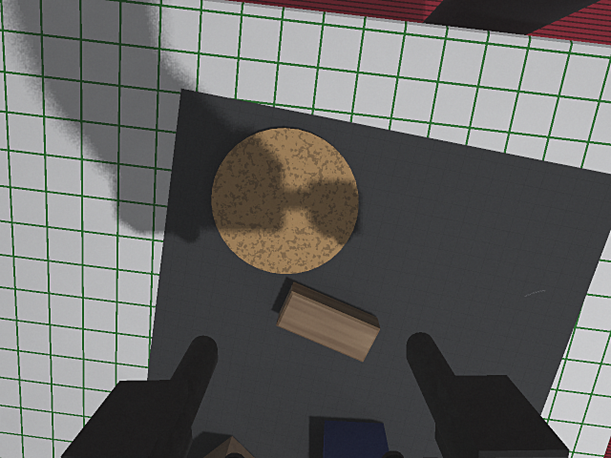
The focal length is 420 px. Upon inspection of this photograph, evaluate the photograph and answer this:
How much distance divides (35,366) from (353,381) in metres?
0.223

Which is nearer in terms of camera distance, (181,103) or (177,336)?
(181,103)

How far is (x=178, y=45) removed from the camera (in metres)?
0.244

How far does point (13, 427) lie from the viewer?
1.018ft

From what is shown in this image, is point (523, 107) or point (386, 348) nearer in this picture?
point (523, 107)

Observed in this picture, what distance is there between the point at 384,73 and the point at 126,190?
172 mm

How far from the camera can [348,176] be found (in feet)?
0.829

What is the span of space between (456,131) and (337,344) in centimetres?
14.8

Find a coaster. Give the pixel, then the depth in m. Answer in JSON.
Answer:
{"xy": [284, 200], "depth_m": 0.258}

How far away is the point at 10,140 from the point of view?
0.857ft

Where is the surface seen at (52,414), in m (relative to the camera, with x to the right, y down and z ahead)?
(-0.184, 0.135, 0.306)

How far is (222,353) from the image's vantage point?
11.35 inches

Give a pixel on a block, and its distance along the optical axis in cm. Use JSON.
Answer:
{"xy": [328, 322], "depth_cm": 25.9}

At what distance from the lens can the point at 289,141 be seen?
24.9 centimetres

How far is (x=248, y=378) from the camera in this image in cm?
29.2

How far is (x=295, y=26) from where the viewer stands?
239mm

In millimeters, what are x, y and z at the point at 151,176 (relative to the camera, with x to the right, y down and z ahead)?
(-96, -33, 262)

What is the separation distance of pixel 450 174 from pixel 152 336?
0.726ft

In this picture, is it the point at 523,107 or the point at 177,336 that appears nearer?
the point at 523,107
